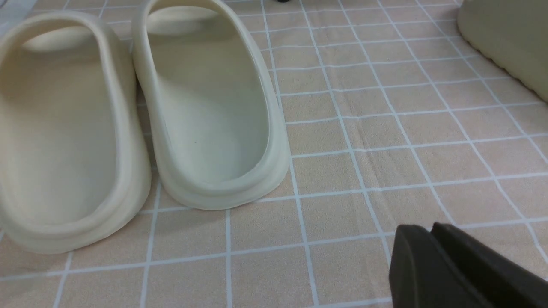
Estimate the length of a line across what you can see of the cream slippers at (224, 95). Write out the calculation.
True size ≈ 9.1 cm
Edges: (149, 113), (272, 85)
Size in the image = √((272 − 149)² + (113 − 85)²) = 126 px
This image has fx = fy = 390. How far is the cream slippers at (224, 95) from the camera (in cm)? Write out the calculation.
Distance = focal length × true size / size in the image = 390 × 9.1 / 126 = 28.2 cm
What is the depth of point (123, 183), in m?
0.236
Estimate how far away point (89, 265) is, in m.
0.232
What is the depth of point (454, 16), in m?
0.453
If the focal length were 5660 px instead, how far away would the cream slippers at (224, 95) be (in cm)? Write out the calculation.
Distance = focal length × true size / size in the image = 5660 × 9.1 / 126 = 408.8 cm
